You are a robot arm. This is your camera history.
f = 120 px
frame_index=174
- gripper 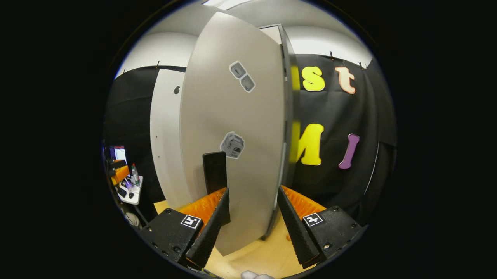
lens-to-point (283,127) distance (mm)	283
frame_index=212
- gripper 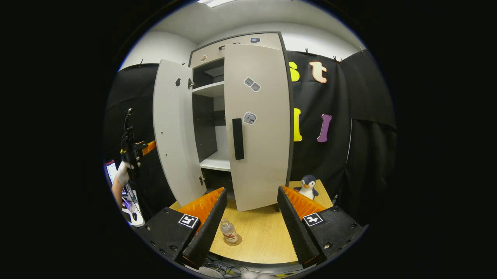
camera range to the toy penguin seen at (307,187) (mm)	613
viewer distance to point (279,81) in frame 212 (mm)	369
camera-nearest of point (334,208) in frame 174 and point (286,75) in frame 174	point (334,208) in frame 174
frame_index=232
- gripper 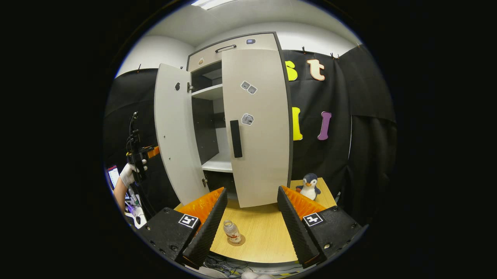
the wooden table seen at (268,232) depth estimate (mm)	453
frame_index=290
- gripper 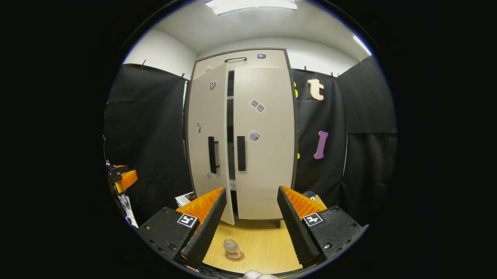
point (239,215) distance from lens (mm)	483
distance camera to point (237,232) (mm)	499
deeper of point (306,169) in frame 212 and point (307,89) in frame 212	point (306,169) in frame 212
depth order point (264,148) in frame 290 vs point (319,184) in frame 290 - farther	point (319,184) in frame 290
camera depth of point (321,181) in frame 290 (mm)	970
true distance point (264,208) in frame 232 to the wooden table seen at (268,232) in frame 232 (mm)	219
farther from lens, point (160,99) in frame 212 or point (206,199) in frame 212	point (160,99) in frame 212
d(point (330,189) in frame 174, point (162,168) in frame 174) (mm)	1114
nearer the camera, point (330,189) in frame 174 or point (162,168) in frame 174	point (162,168) in frame 174
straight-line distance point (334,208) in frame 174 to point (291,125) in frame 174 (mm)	256
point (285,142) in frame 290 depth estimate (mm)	433
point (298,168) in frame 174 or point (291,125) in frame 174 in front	point (291,125) in frame 174
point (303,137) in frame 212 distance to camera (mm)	915
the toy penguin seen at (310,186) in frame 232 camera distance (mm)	614
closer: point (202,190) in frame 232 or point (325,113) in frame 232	point (202,190) in frame 232
